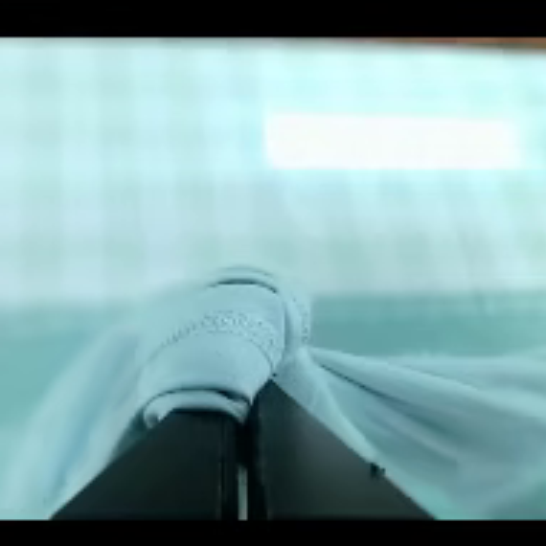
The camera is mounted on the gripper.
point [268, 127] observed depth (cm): 80
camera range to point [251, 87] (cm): 82
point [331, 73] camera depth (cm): 86
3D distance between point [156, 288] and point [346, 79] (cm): 38
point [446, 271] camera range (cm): 75
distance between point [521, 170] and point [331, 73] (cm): 26
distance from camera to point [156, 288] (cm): 66
